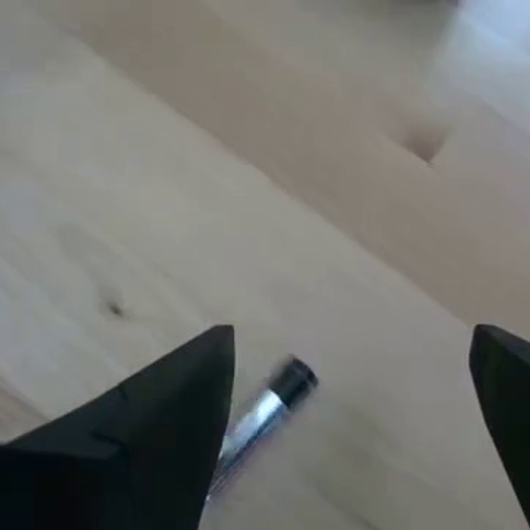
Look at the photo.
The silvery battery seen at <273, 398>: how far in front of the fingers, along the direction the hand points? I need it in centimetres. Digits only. 1.9
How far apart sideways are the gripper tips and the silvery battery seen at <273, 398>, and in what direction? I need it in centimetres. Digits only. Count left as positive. +2.2
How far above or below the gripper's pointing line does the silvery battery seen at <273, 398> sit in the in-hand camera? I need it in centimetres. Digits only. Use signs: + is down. +2.9
